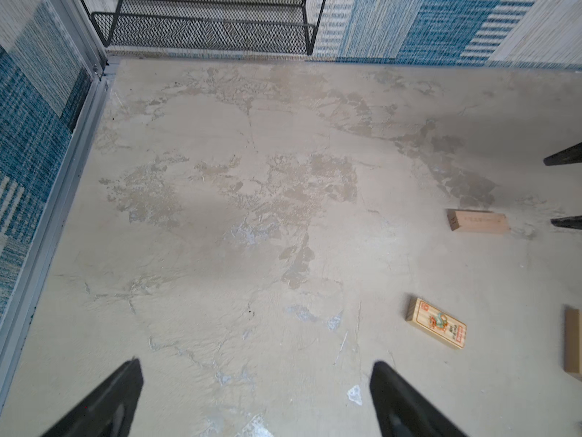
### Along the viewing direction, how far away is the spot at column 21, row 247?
12.1 in

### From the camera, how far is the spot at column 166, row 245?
12.3 in

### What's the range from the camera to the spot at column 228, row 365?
10.8 in

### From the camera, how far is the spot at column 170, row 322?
11.0 in

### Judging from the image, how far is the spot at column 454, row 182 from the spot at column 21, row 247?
26.5 in

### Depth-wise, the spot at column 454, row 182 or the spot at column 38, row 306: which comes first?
the spot at column 38, row 306

